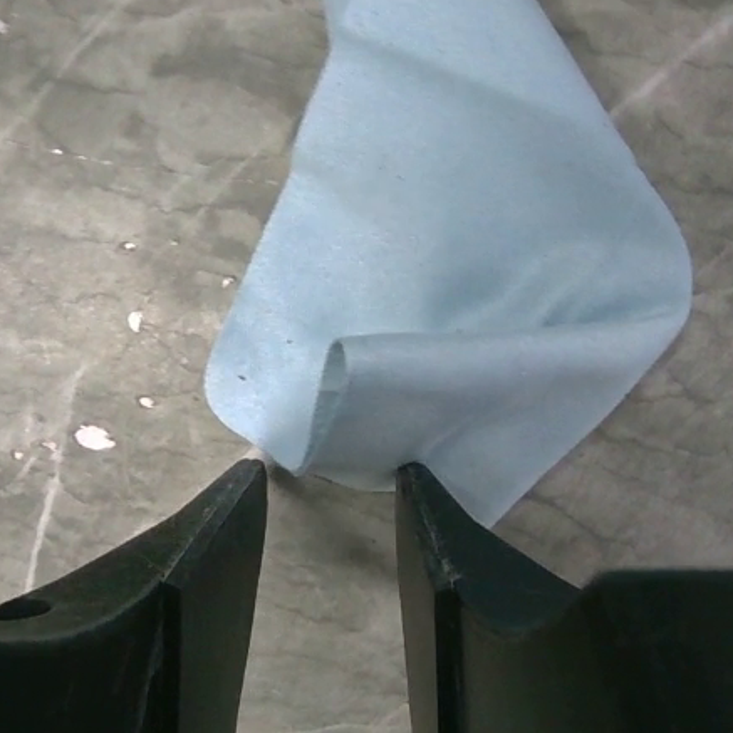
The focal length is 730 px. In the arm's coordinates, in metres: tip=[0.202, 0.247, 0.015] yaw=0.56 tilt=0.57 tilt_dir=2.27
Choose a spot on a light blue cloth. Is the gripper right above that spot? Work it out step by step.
Light blue cloth: at (462, 307)
Where the gripper would land: (331, 475)
Gap right in the image ≈ 0.025 m
Gap up in the image ≈ 0.035 m
Image right, in the arm's axes = (cos(yaw), sin(yaw)) = (cos(0.56), sin(0.56)) = (0.847, 0.531)
Image up, in the arm's axes = (-sin(yaw), cos(yaw)) = (-0.531, 0.847)
Move = gap right · image right + gap up · image up = 0.025 · (0.847, 0.531) + 0.035 · (-0.531, 0.847) = (0.003, 0.043) m
Goal = tip + move = (0.202, 0.247) + (0.003, 0.043) = (0.205, 0.290) m
Distance to move = √(0.003² + 0.043²) = 0.043 m
Lined up (within 0.02 m)? 0.043 ≥ 0.02, so no
